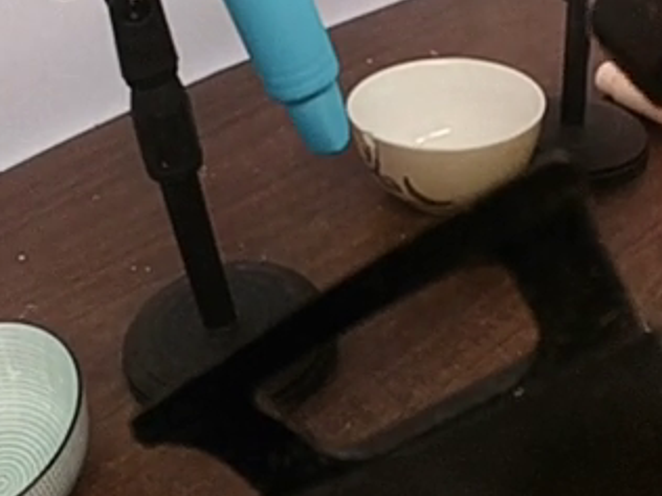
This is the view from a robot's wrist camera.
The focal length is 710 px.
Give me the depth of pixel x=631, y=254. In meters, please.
About 0.37 meters.
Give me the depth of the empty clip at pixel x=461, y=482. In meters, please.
About 0.06 meters.
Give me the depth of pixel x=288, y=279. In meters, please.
About 0.37 meters.
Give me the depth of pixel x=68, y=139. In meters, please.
About 0.60 meters.
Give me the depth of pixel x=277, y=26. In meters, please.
About 0.25 meters.
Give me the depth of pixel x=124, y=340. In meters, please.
About 0.35 meters.
